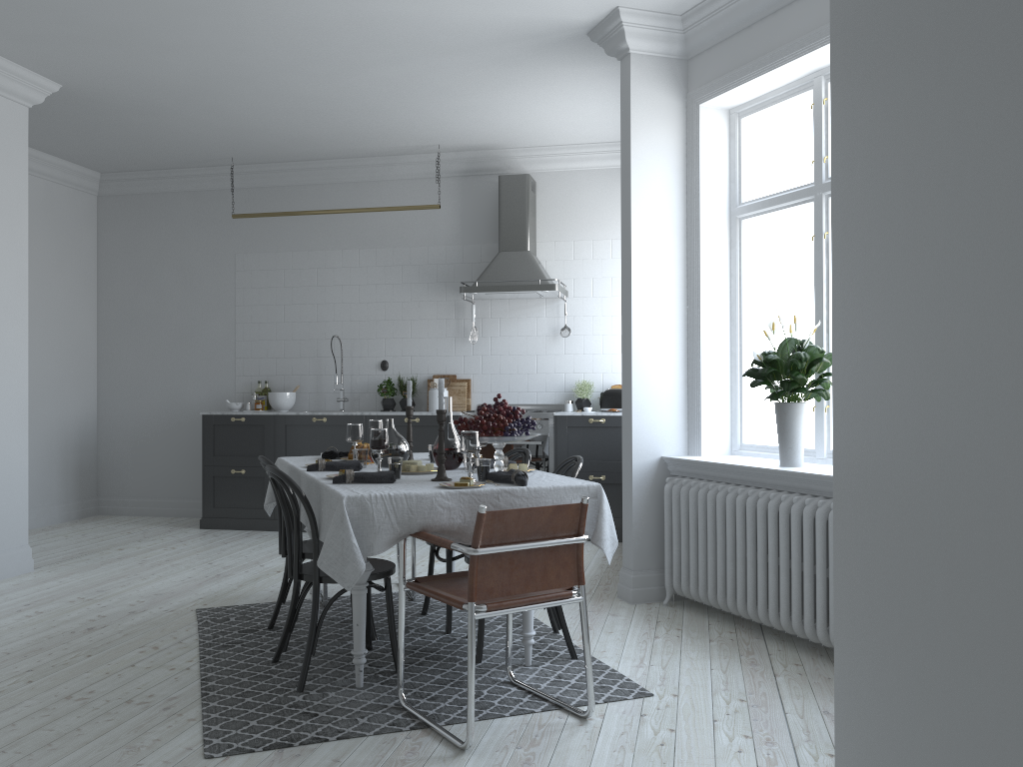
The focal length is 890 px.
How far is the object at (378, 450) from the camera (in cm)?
387.0
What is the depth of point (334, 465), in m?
4.168
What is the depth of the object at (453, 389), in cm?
795.6
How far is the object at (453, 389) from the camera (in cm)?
801.0
